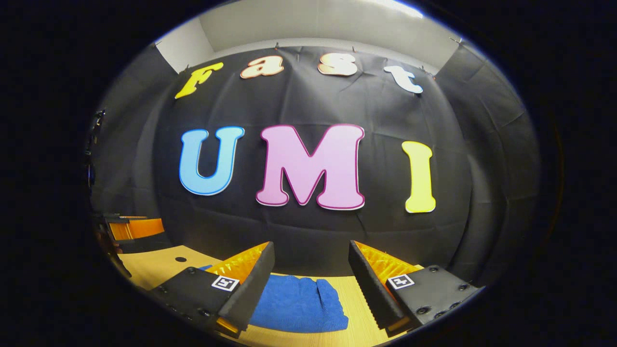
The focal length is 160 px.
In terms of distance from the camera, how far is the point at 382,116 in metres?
0.567

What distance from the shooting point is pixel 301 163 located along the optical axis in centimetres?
52.3

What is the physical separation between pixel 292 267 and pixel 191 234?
0.477 m

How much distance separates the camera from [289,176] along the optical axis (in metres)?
0.517

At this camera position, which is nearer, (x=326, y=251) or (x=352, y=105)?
(x=326, y=251)

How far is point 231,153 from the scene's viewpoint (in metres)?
0.559

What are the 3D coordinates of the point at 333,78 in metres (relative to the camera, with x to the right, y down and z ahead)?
(0.118, -0.541, 0.597)

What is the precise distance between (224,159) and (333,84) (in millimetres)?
606

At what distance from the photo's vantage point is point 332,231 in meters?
0.499

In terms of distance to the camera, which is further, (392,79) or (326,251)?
(392,79)

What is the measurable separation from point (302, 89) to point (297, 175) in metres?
0.445

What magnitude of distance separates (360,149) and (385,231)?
35.5 cm

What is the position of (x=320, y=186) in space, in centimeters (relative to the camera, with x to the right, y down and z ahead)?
(3.6, 3.6, 51.0)

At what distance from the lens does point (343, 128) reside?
1.779 feet

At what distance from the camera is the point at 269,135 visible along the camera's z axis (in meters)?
0.550

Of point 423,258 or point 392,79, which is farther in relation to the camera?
point 392,79

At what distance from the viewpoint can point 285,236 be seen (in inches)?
19.61
